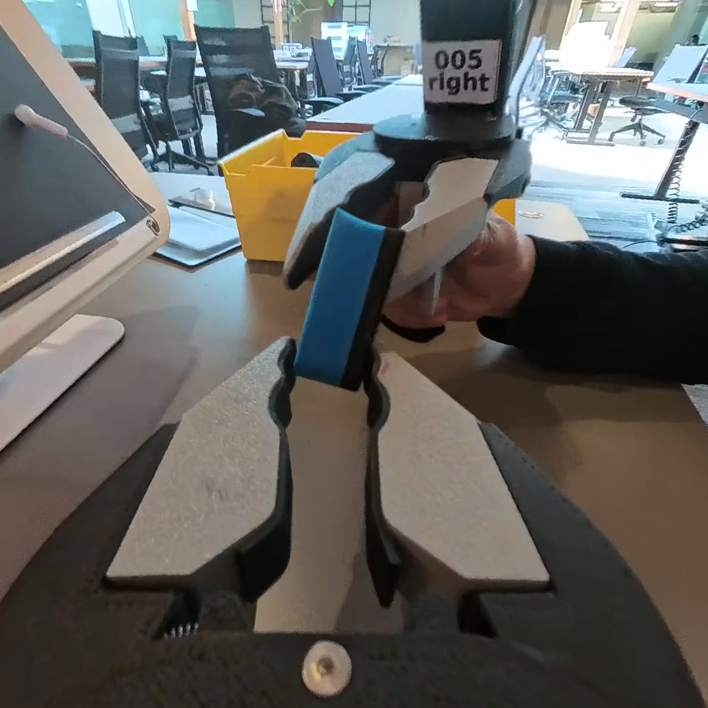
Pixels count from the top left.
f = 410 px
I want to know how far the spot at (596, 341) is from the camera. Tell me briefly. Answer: The distance between the lens and the spot at (596, 341) is 0.311 m.
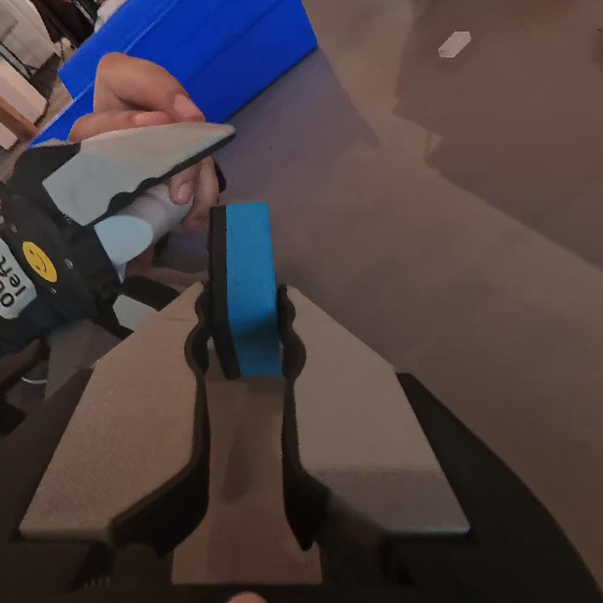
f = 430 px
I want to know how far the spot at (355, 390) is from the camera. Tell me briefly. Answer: The distance between the lens and the spot at (355, 390) is 0.090 m.
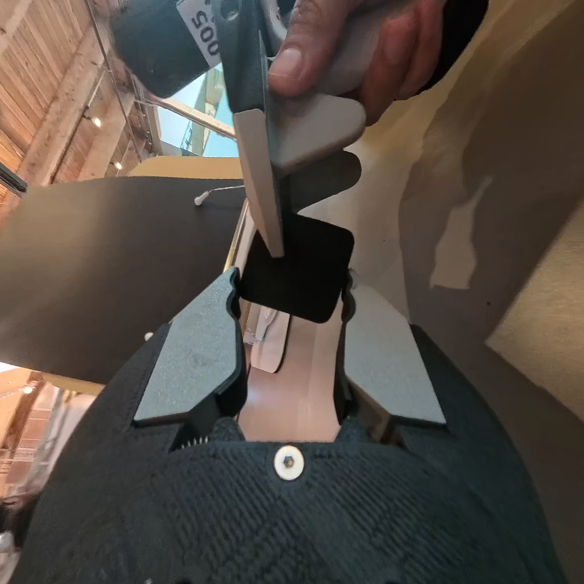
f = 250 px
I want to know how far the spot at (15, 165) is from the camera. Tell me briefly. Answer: The distance between the lens and the spot at (15, 165) is 3.100 m.
